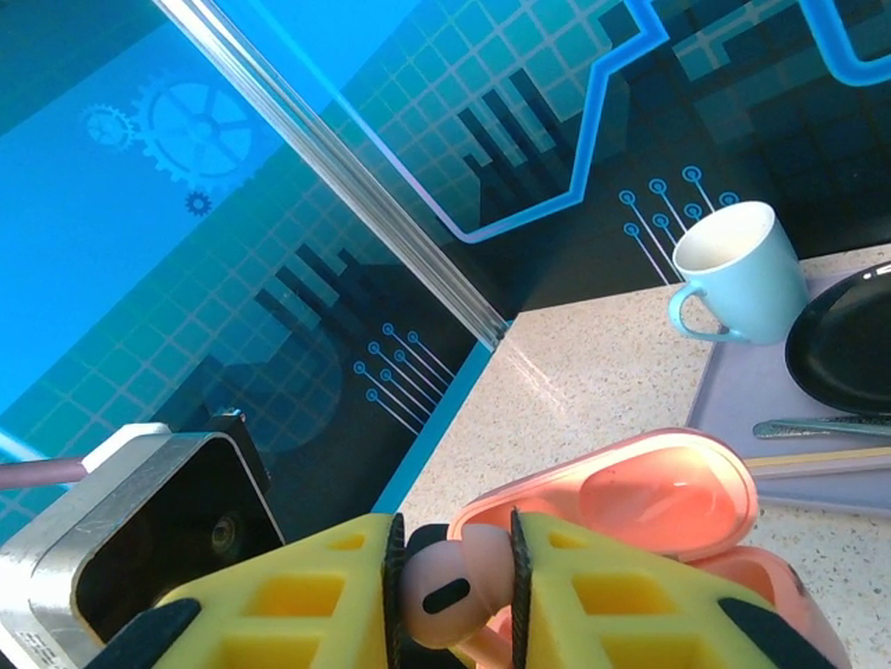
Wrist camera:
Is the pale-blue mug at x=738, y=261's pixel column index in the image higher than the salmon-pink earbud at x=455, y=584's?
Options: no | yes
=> yes
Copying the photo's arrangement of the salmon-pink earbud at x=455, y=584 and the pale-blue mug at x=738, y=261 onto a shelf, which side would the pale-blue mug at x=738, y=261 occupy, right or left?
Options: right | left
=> right
